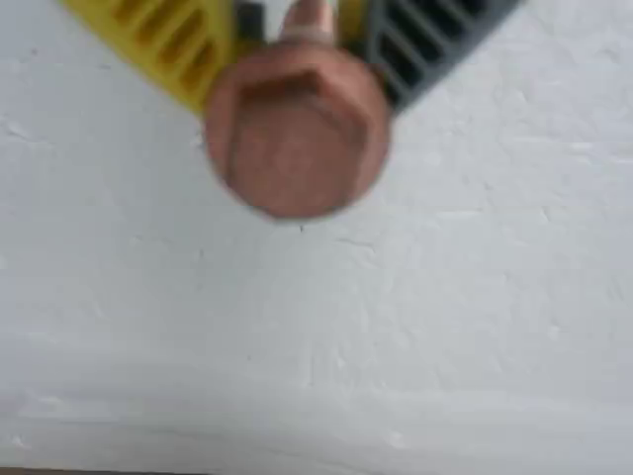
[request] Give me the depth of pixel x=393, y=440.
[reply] Roughly 20.3 centimeters
